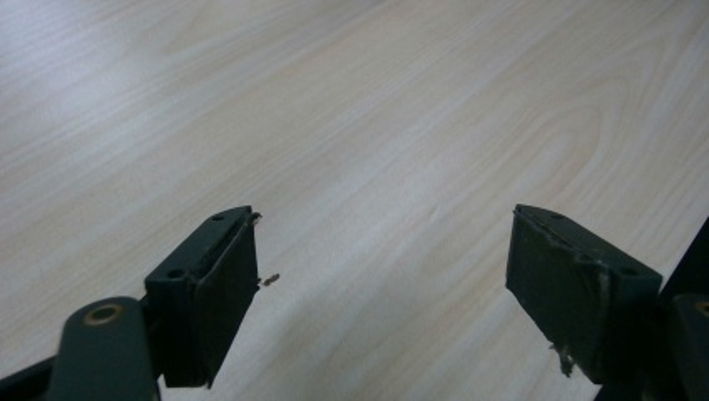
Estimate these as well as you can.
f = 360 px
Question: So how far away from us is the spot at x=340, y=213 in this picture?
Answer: Measured from the camera, the spot at x=340, y=213 is 14.7 cm away.

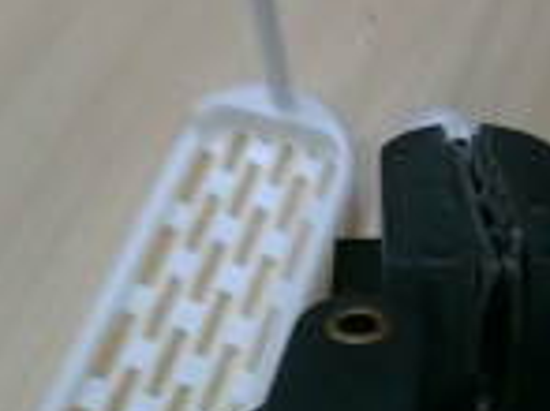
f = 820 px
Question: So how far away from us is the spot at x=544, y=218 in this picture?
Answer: Measured from the camera, the spot at x=544, y=218 is 8.3 cm away.

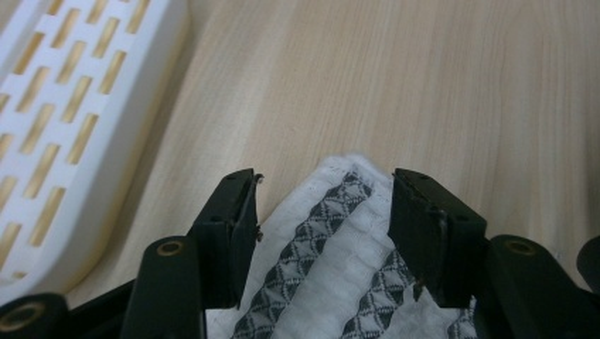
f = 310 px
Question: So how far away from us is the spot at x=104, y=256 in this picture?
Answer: Measured from the camera, the spot at x=104, y=256 is 12.1 cm away.

